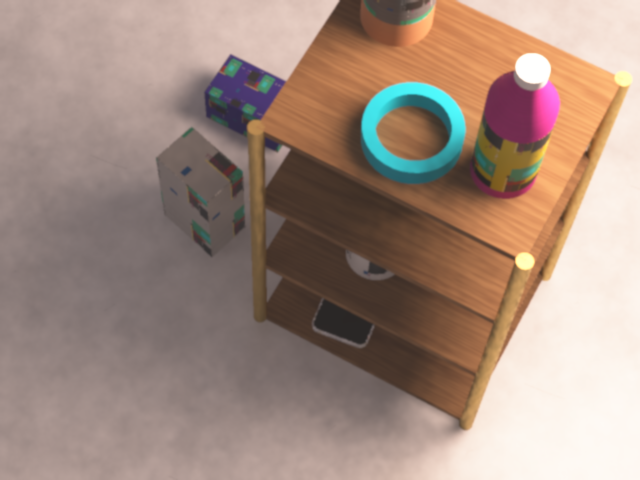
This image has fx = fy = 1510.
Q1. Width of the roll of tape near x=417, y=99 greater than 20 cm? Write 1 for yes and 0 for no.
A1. 0

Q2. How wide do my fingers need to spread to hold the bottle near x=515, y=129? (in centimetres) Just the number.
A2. 7

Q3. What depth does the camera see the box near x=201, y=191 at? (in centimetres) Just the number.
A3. 186

